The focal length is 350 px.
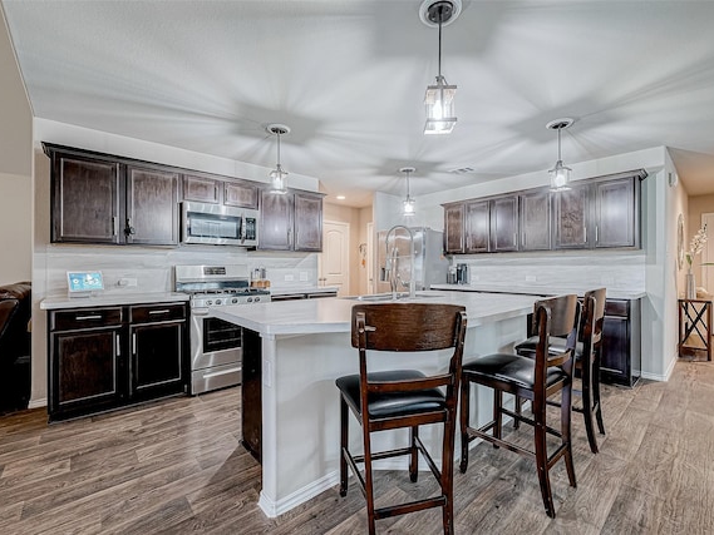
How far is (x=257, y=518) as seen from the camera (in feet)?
5.65

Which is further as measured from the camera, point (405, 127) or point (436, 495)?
point (405, 127)

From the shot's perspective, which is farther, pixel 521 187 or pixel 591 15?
pixel 521 187

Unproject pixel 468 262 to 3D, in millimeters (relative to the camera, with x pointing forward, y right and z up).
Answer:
(5630, 1794, 83)

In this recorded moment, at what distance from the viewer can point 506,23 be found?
1.87m

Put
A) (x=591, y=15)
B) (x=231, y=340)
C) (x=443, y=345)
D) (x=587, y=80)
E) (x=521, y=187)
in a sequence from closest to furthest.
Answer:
(x=443, y=345) < (x=591, y=15) < (x=587, y=80) < (x=231, y=340) < (x=521, y=187)

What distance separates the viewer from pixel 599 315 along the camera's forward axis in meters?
2.31

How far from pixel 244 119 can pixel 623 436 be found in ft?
12.7

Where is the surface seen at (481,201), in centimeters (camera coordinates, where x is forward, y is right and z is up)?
(506, 179, 96)

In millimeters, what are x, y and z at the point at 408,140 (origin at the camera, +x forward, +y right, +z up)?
(3616, 532, 1300)

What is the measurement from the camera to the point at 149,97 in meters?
2.74

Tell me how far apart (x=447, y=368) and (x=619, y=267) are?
3.31 meters

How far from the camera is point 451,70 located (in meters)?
2.32

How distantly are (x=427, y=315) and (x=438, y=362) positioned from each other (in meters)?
0.77

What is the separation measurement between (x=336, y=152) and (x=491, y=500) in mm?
3447

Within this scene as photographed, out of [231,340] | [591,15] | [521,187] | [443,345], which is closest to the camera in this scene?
[443,345]

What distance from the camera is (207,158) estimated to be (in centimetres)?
416

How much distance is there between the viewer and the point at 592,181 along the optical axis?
394 centimetres

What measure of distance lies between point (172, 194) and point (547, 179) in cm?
450

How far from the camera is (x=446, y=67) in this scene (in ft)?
7.46

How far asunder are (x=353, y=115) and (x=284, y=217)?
6.29 feet

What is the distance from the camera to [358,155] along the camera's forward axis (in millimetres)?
4117

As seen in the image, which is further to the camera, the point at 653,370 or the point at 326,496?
the point at 653,370
